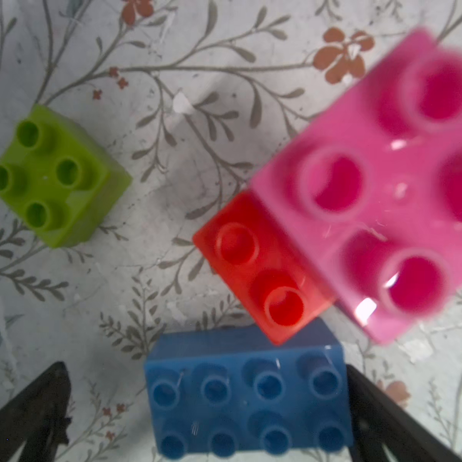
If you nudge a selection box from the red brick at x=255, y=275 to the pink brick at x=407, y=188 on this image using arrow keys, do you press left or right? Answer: right
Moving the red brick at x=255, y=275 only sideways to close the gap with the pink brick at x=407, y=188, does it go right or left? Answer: right
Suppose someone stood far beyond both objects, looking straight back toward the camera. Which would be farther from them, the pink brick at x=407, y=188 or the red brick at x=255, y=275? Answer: the pink brick
